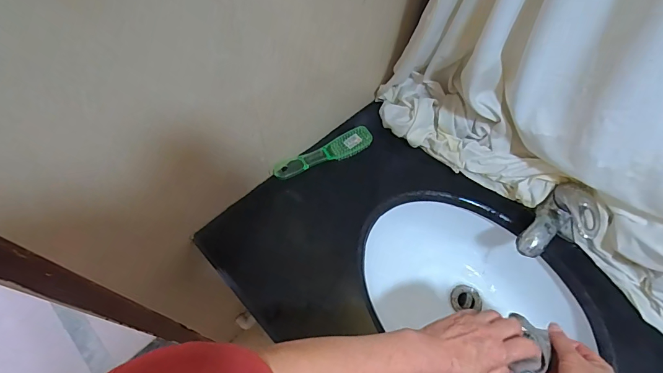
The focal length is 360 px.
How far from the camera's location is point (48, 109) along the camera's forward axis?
305 millimetres

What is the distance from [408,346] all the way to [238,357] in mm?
191

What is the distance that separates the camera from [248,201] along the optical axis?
0.632 m

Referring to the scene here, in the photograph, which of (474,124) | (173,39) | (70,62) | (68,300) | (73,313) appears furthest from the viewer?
(73,313)

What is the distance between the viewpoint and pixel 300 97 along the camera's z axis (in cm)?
55.4

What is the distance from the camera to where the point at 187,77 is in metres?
0.373

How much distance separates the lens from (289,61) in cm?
47.9

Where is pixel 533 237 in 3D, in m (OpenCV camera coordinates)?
(0.307, 0.078, 0.556)

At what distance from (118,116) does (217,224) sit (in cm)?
29.0

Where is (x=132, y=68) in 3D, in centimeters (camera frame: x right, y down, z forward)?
(-18.0, -10.7, 33.0)

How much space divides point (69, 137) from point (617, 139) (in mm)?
604

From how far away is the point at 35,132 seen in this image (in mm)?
311

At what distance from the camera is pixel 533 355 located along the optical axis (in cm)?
40.8

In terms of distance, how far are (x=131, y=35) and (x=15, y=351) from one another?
1.439 meters

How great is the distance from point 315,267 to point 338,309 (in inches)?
2.98

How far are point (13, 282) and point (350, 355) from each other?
0.371m

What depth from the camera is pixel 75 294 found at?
1.618 ft

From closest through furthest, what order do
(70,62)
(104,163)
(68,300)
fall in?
1. (70,62)
2. (104,163)
3. (68,300)

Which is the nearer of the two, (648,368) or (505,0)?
(505,0)

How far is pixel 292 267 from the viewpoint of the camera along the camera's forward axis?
58.7cm

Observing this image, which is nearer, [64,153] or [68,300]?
[64,153]

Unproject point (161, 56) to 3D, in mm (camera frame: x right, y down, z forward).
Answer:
(-159, -122, 341)

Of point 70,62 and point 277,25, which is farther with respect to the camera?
point 277,25
